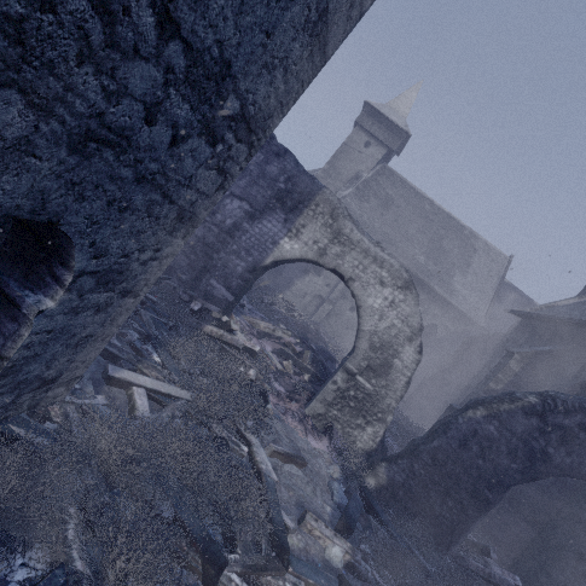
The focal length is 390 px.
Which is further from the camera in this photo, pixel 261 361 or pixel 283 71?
pixel 261 361

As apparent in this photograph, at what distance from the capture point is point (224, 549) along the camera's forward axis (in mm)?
3610

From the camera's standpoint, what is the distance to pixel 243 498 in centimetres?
408

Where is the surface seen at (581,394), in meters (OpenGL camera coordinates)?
(7.39, -2.58, -9.93)

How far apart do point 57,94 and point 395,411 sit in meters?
18.0

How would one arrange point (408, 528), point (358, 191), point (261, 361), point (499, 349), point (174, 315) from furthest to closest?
point (358, 191)
point (499, 349)
point (261, 361)
point (174, 315)
point (408, 528)

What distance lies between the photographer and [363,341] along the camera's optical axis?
27.7ft

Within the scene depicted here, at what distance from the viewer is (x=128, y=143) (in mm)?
2016

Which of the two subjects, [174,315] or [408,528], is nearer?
[408,528]

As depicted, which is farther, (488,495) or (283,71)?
(488,495)

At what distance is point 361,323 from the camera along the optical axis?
8.48 m

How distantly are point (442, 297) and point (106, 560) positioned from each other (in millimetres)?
26416

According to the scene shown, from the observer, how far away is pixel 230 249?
9060 mm

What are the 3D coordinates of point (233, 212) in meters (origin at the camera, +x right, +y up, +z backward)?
(-1.40, 1.92, -9.08)

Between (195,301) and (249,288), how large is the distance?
1.57 meters

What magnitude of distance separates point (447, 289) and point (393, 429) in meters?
16.1

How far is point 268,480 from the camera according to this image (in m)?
5.07

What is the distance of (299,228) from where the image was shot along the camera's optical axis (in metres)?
8.84

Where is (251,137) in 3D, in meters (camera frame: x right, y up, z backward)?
(-0.34, 1.30, -3.20)

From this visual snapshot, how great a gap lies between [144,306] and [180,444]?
3.72 meters

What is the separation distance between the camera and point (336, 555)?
4894 millimetres

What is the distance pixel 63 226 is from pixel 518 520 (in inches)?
464

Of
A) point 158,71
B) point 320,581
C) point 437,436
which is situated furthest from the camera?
point 437,436
